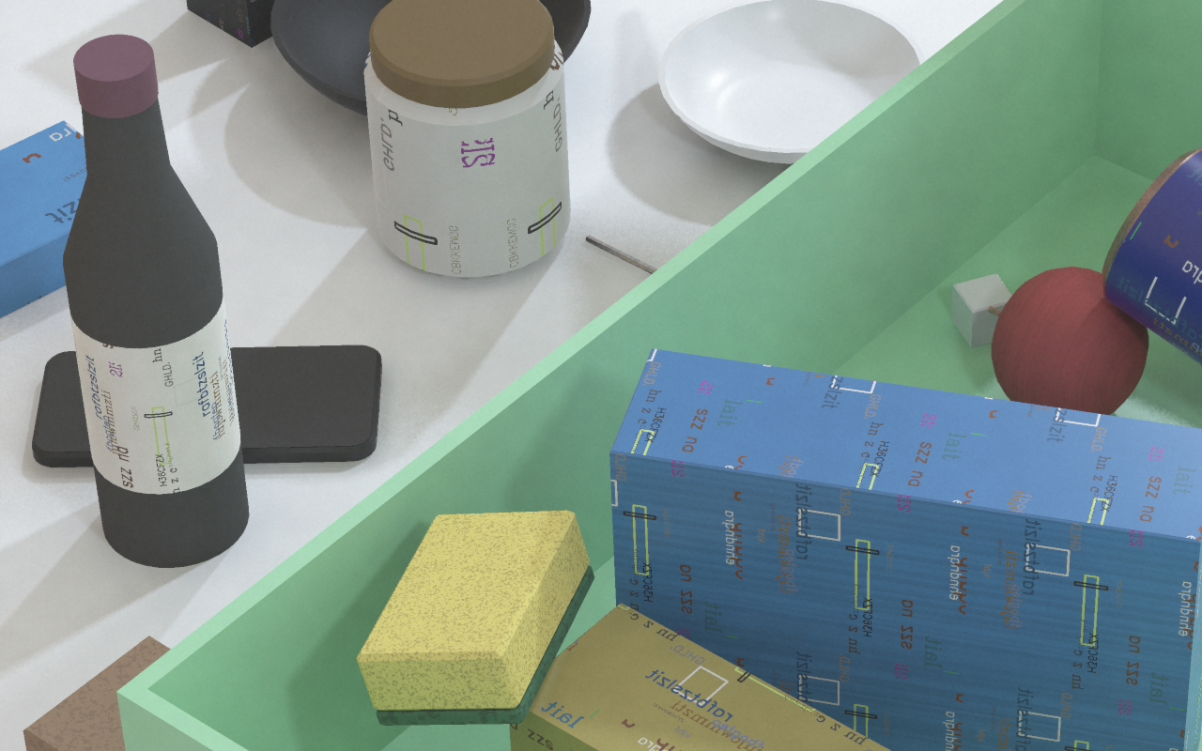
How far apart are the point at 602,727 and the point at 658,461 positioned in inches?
3.80

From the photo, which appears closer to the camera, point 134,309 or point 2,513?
point 134,309

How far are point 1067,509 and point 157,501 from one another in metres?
0.40

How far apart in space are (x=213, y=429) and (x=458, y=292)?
0.642ft

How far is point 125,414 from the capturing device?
1.59 m

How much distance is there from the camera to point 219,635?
144.1 centimetres

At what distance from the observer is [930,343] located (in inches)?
68.24

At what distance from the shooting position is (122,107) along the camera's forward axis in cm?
151.7

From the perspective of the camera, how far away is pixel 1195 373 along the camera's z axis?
1.71m

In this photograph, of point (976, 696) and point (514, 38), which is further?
point (514, 38)

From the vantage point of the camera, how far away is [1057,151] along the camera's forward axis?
5.909ft

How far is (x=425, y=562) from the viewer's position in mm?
1471

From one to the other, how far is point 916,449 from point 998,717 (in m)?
0.11

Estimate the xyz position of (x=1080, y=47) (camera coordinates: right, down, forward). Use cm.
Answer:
(20.9, -14.3, 177.8)

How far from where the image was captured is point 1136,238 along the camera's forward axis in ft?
5.27

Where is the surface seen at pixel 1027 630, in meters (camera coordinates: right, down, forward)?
(0.152, 0.091, 1.452)

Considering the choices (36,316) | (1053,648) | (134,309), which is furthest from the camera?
(36,316)
